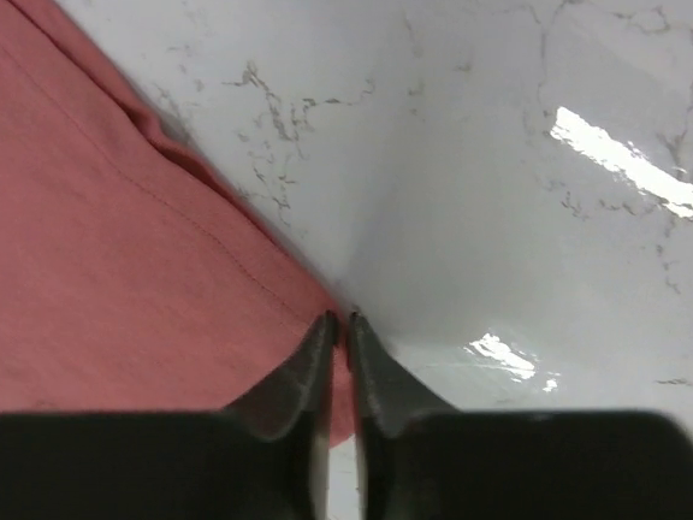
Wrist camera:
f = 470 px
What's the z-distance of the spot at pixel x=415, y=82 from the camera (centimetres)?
About 12.1 cm from the camera.
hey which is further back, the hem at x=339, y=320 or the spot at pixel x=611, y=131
I'd go with the hem at x=339, y=320.
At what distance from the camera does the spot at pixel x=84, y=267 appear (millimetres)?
175 mm or so.
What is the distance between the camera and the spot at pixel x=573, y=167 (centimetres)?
11.8 cm.
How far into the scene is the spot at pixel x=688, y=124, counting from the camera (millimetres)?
The depth is 108 mm.
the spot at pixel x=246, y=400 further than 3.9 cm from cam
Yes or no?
yes
